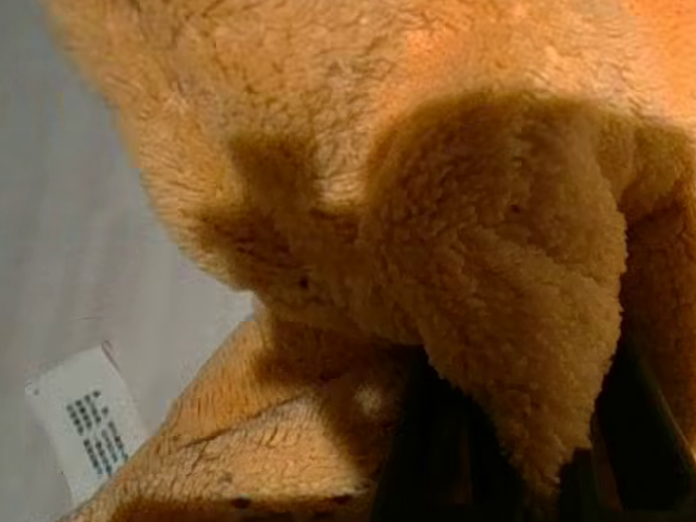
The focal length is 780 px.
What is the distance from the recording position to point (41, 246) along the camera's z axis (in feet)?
0.982

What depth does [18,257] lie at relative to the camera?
303 millimetres

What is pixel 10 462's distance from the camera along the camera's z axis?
0.962 ft

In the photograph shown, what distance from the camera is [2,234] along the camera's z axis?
1.008ft

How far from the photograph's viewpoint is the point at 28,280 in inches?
11.79

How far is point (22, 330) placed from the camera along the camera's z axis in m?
0.298
